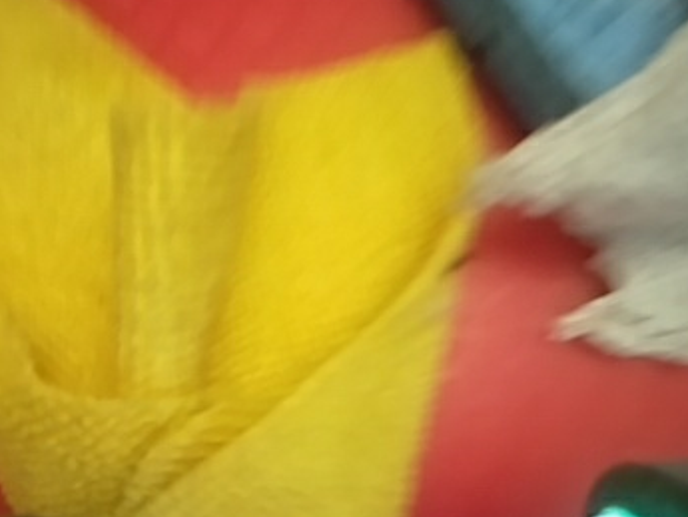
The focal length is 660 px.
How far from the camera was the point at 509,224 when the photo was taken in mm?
112

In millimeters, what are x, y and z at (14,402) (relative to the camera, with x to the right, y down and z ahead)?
(-43, 18, 83)

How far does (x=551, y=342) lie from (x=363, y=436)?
0.136 feet

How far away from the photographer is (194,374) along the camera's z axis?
0.277 feet

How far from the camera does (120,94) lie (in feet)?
0.371

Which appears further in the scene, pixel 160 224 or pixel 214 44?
pixel 214 44

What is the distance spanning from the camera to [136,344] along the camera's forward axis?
8.2cm

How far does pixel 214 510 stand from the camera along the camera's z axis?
7.7 centimetres

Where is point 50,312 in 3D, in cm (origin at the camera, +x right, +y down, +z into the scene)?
(-4.5, 0.8, 10.0)

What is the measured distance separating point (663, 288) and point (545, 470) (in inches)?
1.39

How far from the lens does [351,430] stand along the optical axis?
0.083 metres

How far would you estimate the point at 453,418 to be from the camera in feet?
0.344

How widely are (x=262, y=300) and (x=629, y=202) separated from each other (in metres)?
0.053

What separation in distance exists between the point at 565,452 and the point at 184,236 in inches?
2.75

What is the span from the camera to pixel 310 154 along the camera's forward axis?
10.8 centimetres

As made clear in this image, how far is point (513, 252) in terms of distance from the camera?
0.364ft

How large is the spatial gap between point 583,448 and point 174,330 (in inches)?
2.71

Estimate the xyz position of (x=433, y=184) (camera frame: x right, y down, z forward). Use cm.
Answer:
(1.5, -1.2, 10.9)

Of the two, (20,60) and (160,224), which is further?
(20,60)

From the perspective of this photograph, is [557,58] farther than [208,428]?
Yes

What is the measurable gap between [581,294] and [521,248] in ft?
0.042
